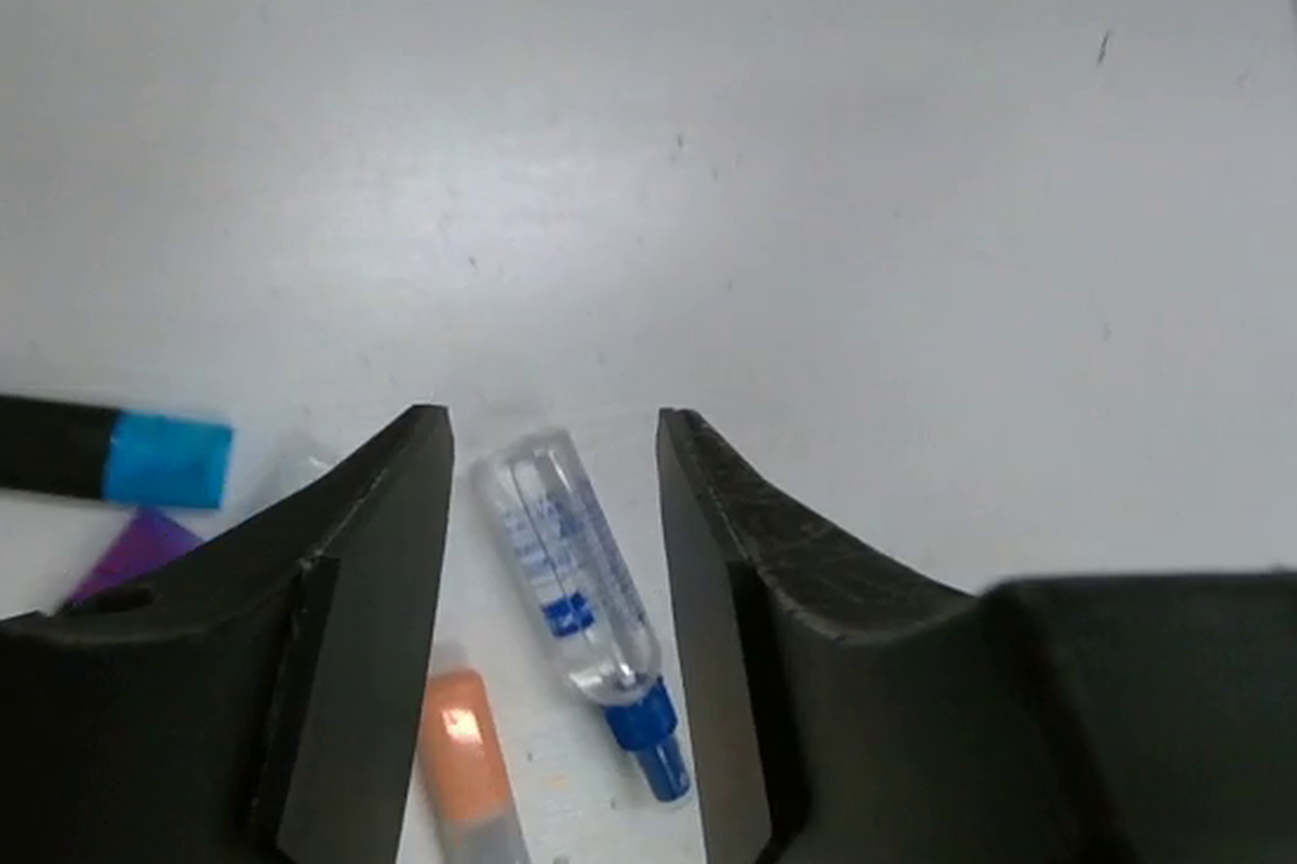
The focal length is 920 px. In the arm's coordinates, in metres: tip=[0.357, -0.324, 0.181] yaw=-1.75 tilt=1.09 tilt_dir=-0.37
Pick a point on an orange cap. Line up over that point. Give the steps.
Orange cap: pixel (460, 723)
Spot straight below the gripper: (393, 450)
Error right in the image: about 0.021 m
Error up in the image: about -0.085 m
Image right, in the arm's axes = (cos(yaw), sin(yaw)) = (cos(-1.75), sin(-1.75)) = (-0.178, -0.984)
Image up, in the arm's axes = (-sin(yaw), cos(yaw)) = (0.984, -0.178)
Move = error right * image right + error up * image up = 0.021 * (-0.178, -0.984) + (-0.085) * (0.984, -0.178) = (-0.087, -0.006) m
Goal = tip + move = (0.357, -0.324) + (-0.087, -0.006) = (0.270, -0.330) m
Length of the move = sqrt((-0.087)^2 + (-0.006)^2) = 0.087 m
Lined up before the move (within 0.02 m)? 0.087 >= 0.02, so no
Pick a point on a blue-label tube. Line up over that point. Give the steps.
Blue-label tube: pixel (580, 580)
Spot straight below the gripper: (393, 450)
Error right in the image: about 0.065 m
Error up in the image: about -0.043 m
Image right, in the arm's axes = (cos(yaw), sin(yaw)) = (cos(-1.75), sin(-1.75)) = (-0.178, -0.984)
Image up, in the arm's axes = (-sin(yaw), cos(yaw)) = (0.984, -0.178)
Move = error right * image right + error up * image up = 0.065 * (-0.178, -0.984) + (-0.043) * (0.984, -0.178) = (-0.054, -0.056) m
Goal = tip + move = (0.357, -0.324) + (-0.054, -0.056) = (0.303, -0.380) m
Length of the move = sqrt((-0.054)^2 + (-0.056)^2) = 0.078 m
Lined up before the move (within 0.02 m)? 0.078 >= 0.02, so no
